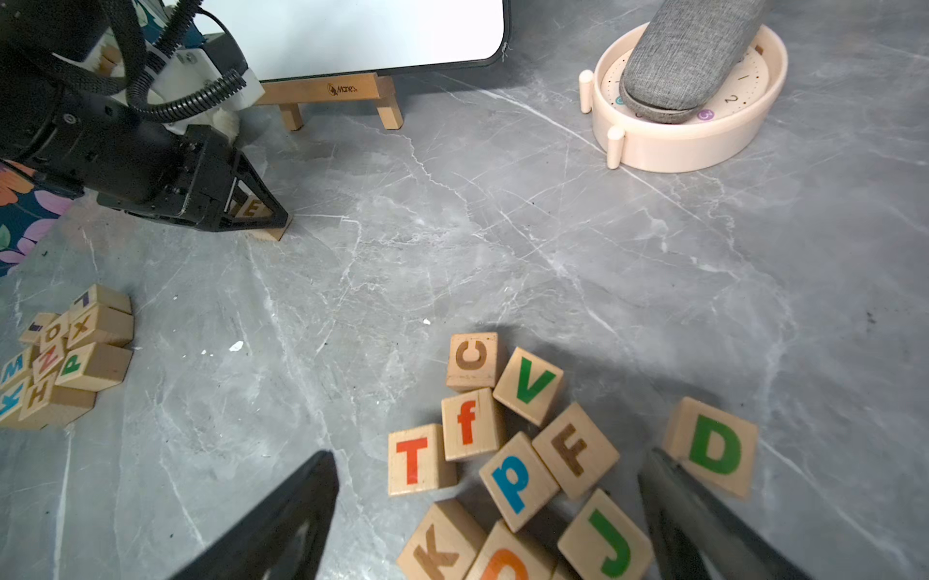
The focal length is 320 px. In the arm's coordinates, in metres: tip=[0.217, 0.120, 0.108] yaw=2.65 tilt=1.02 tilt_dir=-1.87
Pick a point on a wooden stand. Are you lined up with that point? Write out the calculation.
Wooden stand: pixel (350, 87)
Where the gripper would land if it went straight down: (524, 476)
Error right in the image: about -0.149 m
Error up in the image: about 0.314 m
Image right, in the arm's axes = (cos(yaw), sin(yaw)) = (cos(2.65), sin(2.65)) = (-0.882, 0.472)
Image up, in the arm's axes = (-sin(yaw), cos(yaw)) = (-0.472, -0.882)
Move = error right * image right + error up * image up = -0.149 * (-0.882, 0.472) + 0.314 * (-0.472, -0.882) = (-0.017, -0.347) m
Goal = tip + move = (0.217, 0.120) + (-0.017, -0.347) = (0.200, -0.227) m
Length of the move = sqrt((-0.017)^2 + (-0.347)^2) = 0.347 m
Lined up (within 0.02 m)? 0.347 >= 0.02, so no
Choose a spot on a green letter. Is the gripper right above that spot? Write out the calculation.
Green letter: pixel (721, 466)
Where the gripper would land if it went straight down: (524, 476)
Error right in the image: about 0.086 m
Error up in the image: about 0.004 m
Image right, in the arm's axes = (cos(yaw), sin(yaw)) = (cos(2.65), sin(2.65)) = (-0.882, 0.472)
Image up, in the arm's axes = (-sin(yaw), cos(yaw)) = (-0.472, -0.882)
Move = error right * image right + error up * image up = 0.086 * (-0.882, 0.472) + 0.004 * (-0.472, -0.882) = (-0.078, 0.037) m
Goal = tip + move = (0.217, 0.120) + (-0.078, 0.037) = (0.139, 0.157) m
Length of the move = sqrt((-0.078)^2 + 0.037^2) = 0.086 m
Lined up (within 0.02 m)? 0.086 >= 0.02, so no
